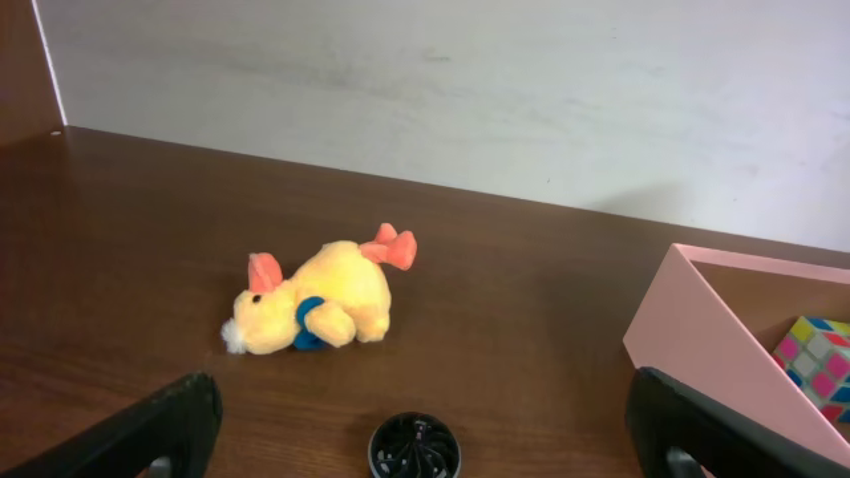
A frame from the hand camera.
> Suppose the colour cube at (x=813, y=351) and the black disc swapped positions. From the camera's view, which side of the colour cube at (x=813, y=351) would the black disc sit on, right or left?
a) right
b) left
a
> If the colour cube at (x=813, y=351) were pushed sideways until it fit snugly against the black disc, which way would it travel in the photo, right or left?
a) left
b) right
a
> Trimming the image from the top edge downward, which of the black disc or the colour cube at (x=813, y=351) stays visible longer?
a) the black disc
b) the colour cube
a
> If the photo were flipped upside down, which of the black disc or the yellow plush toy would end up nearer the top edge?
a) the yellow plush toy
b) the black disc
b
